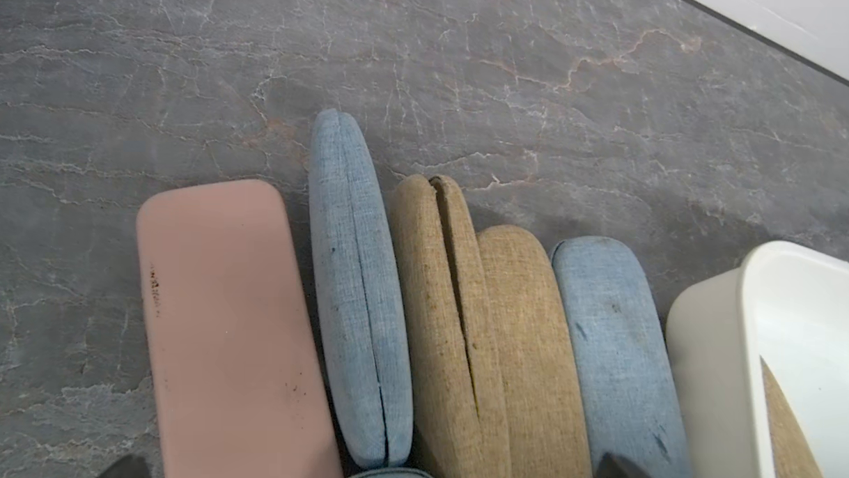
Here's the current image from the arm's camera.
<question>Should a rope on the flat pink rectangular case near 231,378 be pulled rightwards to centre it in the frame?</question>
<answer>yes</answer>
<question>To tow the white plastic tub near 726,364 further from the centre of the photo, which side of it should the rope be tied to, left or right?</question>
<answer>right</answer>
